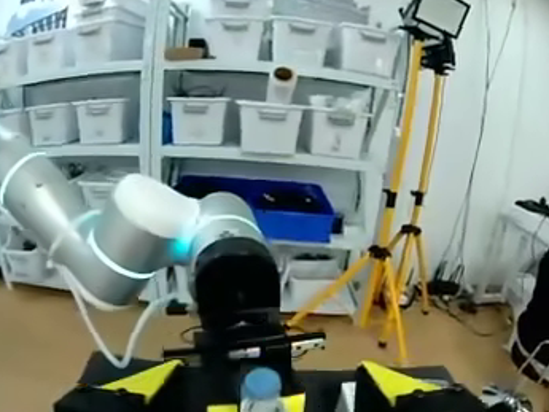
**From the camera, how far is point (73,78)? Answer in a sentence.**
Point (73,78) has a depth from the camera of 6.0 feet.

**Give me the range from the camera to point (548,361). Answer in a sentence.**
The picture puts point (548,361) at a depth of 3.0 feet.

**What's the distance to point (384,134) from the camera position? Answer in a sentence.**
The camera sees point (384,134) at a depth of 6.4 feet.

